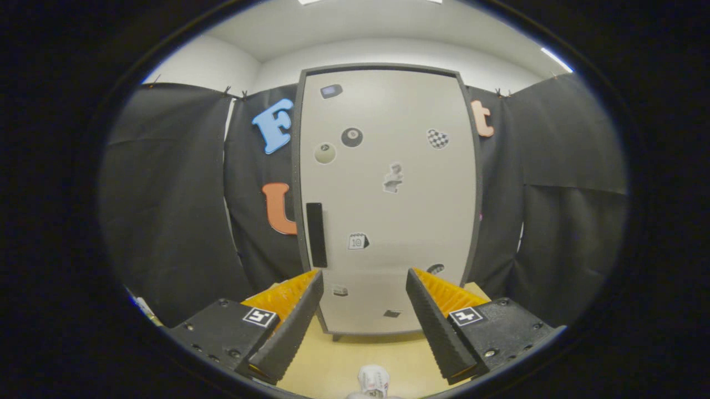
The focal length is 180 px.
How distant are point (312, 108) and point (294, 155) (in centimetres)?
12.1

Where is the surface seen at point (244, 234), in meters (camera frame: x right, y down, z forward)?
(-0.708, 0.197, 0.948)

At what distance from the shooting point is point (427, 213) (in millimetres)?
335

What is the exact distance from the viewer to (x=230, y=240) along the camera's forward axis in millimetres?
901

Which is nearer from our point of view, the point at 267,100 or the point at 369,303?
the point at 369,303

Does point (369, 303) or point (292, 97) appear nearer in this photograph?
point (369, 303)

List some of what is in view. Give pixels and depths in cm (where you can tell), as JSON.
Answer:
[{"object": "shoe cabinet", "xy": [388, 199], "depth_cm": 33.3}, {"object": "pale counter", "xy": [388, 354]}, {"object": "closed cabinet door", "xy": [410, 221], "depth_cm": 33.9}, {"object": "dark vertical handle", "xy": [316, 234], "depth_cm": 34.1}, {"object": "white shoe", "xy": [372, 381]}]

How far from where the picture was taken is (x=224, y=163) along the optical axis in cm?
88.0

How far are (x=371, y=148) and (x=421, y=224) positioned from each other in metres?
0.191

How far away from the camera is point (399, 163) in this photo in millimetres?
321

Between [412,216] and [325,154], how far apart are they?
0.213 metres

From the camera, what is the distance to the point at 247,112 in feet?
2.829

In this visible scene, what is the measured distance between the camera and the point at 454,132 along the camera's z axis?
1.000 feet

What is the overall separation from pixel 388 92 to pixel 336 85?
111 millimetres

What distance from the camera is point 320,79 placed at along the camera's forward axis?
0.982ft

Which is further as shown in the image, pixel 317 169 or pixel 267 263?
pixel 267 263

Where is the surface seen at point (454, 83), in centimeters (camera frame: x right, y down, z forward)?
(22.0, -32.9, 28.1)

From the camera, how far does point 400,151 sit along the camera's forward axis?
318mm
